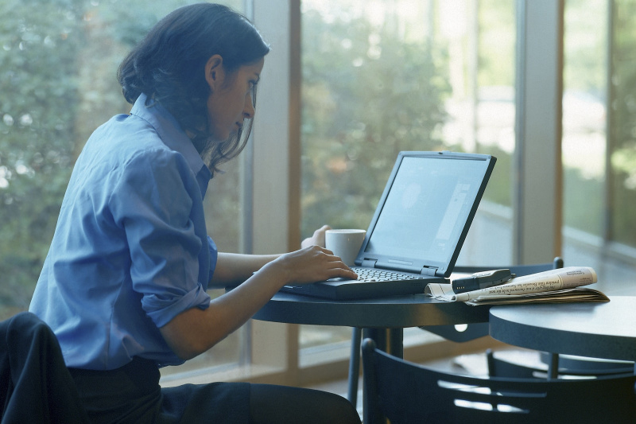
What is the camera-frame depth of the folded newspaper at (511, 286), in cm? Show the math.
Opposite edges: (424, 291), (596, 278)
Actual size across the line of sight ≈ 31.1 cm
Size in pixels = √((596 − 424)² + (291 − 278)²) = 172 px
Focal length ≈ 1610 px
Depth = focal length × actual size / size in pixels = 1610 × 31.1 / 172 = 291.1 cm
